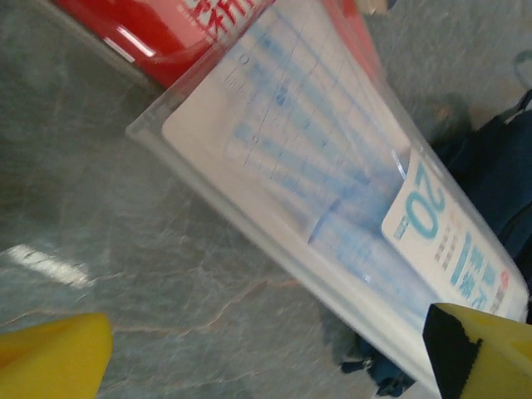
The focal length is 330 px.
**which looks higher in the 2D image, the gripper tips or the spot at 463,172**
In the 2D image, the spot at 463,172 appears higher than the gripper tips.

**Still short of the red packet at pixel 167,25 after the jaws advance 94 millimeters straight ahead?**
no

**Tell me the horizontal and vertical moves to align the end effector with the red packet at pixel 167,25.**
That's 29 millimeters to the left and 77 millimeters up.

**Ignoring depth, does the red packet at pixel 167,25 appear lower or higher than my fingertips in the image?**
In the image, the red packet at pixel 167,25 appears higher than the fingertips.

